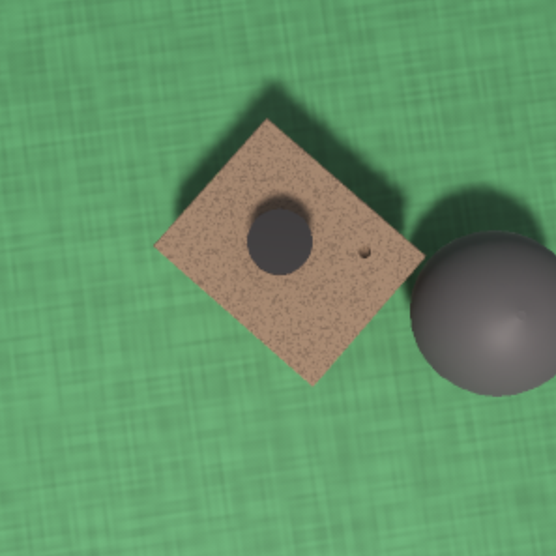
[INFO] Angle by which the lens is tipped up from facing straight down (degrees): 1°
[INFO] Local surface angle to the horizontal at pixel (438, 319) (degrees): 55°
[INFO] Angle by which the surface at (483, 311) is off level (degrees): 23°
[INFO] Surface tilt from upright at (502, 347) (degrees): 66°
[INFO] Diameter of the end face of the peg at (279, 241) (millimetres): 24 mm
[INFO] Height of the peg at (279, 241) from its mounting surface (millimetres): 13 mm
